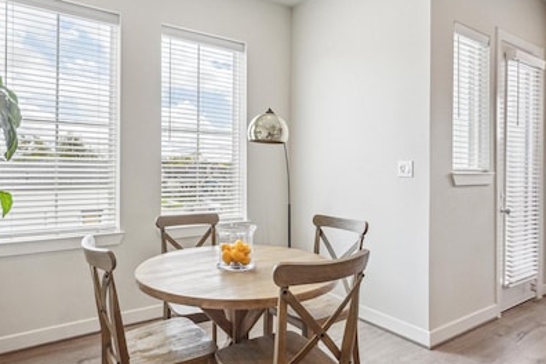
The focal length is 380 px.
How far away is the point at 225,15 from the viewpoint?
140 inches

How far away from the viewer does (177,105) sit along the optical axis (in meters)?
3.31

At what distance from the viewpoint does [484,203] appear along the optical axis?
3336 millimetres

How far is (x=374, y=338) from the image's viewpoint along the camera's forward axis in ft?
9.86

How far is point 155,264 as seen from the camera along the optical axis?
2.05 m

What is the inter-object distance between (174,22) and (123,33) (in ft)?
1.56

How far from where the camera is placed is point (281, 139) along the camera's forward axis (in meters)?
2.37

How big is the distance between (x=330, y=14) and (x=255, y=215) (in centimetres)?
206

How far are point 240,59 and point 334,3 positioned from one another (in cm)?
102

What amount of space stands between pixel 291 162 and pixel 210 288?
2540 mm

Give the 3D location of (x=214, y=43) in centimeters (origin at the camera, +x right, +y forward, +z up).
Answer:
(-56, 352, 130)

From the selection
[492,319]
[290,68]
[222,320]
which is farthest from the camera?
[290,68]

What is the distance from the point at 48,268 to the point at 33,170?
28.0 inches

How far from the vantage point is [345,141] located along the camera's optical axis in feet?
11.5

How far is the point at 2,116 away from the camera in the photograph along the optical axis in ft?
6.35

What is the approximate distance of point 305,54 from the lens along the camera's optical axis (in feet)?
12.8

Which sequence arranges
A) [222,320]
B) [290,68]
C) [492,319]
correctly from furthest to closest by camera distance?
[290,68] > [492,319] > [222,320]

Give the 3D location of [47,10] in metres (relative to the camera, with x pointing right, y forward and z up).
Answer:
(-1.64, 2.65, 1.25)

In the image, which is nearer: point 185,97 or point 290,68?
point 185,97

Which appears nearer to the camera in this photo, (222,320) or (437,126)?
(222,320)

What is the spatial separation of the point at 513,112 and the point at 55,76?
3.89 m

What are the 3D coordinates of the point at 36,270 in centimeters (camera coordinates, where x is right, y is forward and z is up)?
(-168, 263, -63)

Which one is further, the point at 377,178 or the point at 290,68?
the point at 290,68
